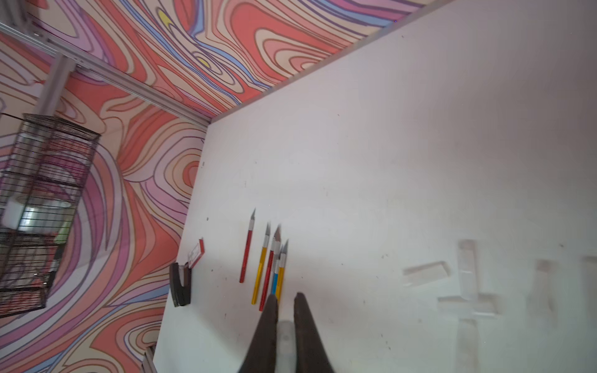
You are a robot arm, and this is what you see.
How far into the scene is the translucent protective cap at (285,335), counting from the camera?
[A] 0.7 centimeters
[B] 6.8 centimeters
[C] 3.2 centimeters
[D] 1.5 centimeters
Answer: B
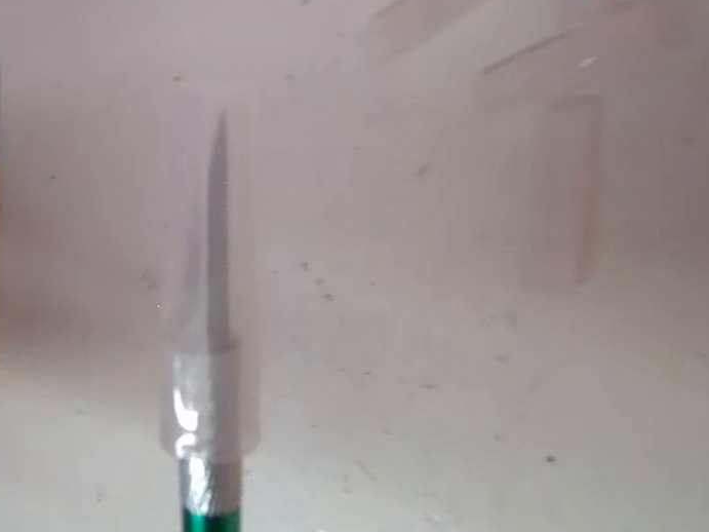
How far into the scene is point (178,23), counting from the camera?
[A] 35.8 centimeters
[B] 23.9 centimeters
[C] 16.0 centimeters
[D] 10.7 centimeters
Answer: B
